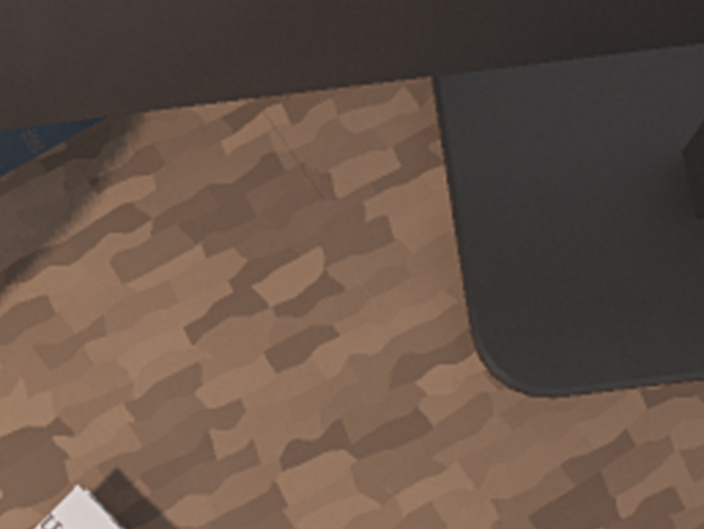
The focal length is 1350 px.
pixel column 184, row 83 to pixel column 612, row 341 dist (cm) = 18.1
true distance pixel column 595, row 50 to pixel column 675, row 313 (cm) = 12.0
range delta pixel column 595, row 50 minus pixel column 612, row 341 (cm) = -8.0
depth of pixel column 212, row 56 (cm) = 35.0
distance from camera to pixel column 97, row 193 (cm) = 48.4
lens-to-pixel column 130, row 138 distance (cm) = 49.0
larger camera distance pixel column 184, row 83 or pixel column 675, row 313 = pixel column 675, row 313
